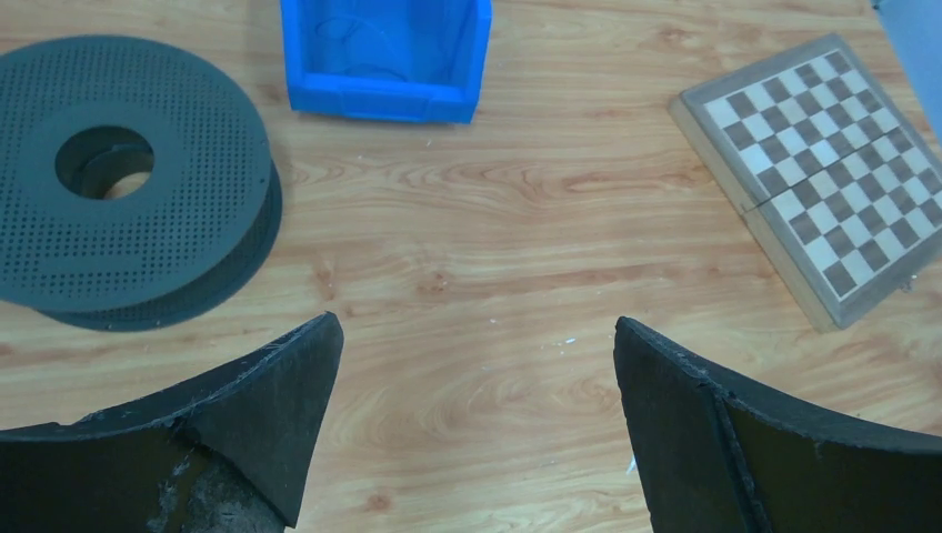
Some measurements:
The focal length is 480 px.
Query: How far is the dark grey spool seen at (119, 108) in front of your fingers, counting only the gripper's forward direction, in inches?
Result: about 8.1 inches
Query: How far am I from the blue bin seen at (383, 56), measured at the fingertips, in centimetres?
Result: about 39.3 centimetres
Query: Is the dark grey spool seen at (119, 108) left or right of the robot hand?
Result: left
